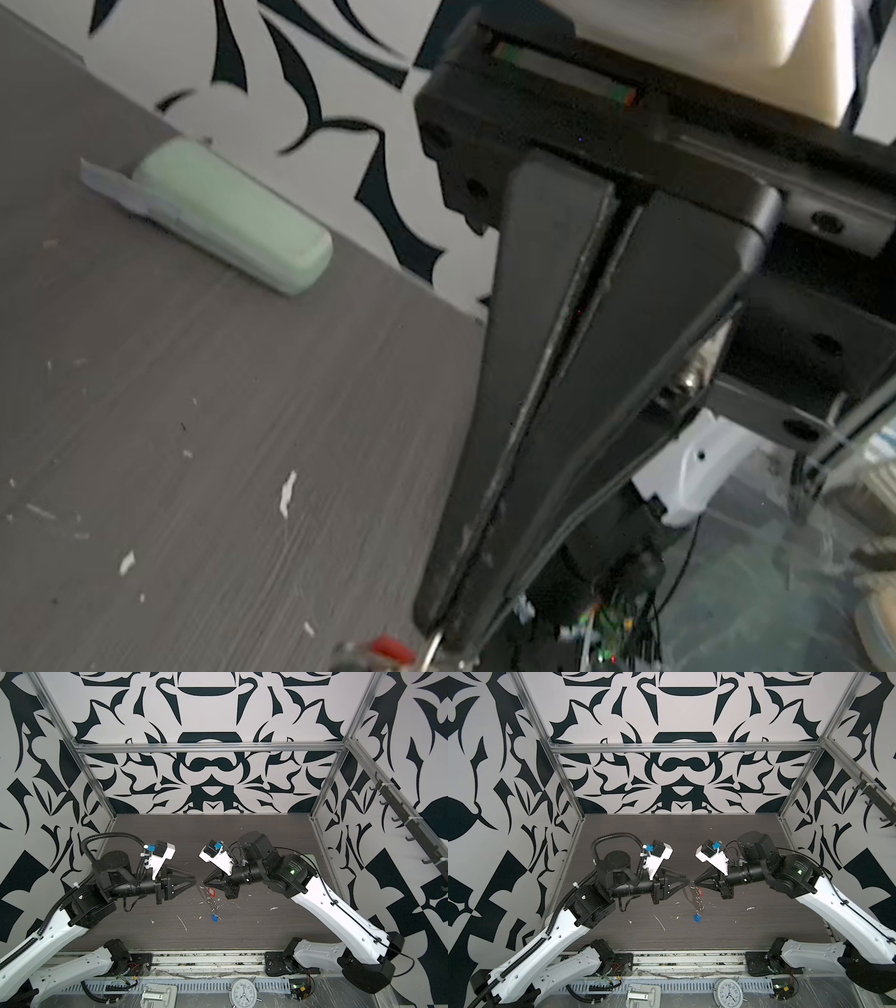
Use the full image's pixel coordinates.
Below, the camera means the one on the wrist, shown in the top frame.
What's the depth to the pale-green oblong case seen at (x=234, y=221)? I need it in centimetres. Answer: Approximately 64.2 cm.
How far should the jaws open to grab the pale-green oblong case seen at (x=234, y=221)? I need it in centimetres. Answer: About 7.9 cm.
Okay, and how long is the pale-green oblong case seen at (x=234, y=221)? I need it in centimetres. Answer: Roughly 17.8 cm.
